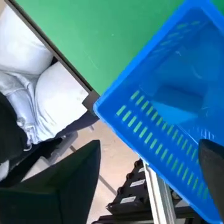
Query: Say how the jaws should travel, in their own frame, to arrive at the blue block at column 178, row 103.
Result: It needs 3.3 cm to the right, 0.1 cm up and 7.4 cm forward.
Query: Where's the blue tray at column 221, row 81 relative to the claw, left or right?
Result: For the blue tray at column 221, row 81, it's right.
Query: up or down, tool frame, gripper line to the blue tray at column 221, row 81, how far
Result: Approximately 2.3 cm up.
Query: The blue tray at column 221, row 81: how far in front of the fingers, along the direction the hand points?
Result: Around 6.4 cm to go.
